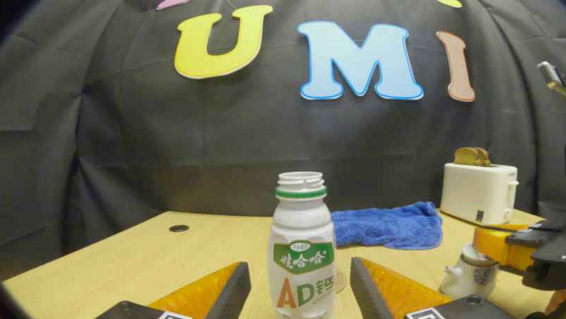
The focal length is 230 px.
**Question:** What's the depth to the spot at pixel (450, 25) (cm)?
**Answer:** 50.6 cm

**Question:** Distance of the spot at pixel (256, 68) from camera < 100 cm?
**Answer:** Yes

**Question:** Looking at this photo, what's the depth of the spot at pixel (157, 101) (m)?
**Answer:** 0.565 m

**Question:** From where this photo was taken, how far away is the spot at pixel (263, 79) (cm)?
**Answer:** 54.6 cm

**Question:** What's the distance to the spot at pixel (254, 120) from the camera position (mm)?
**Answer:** 557 mm

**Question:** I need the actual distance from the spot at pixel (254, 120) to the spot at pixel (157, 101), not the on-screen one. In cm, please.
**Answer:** 31.1 cm

